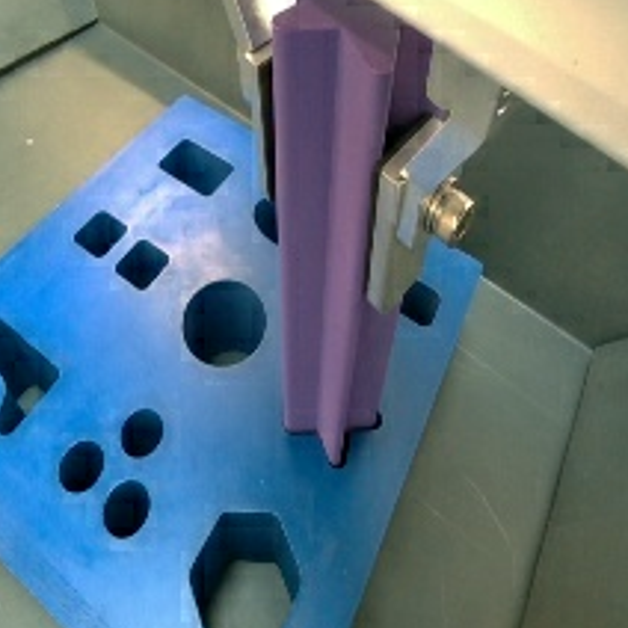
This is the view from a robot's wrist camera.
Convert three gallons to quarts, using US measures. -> 12 quarts
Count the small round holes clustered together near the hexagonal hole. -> Three
Who's closer to the camera, the point at 608,558 or the board at 75,528? -> board at 75,528
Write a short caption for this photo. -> Gripper fitting a peg into a board
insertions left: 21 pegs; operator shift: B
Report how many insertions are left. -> 21 pegs
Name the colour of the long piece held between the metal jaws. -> The long piece is purple.
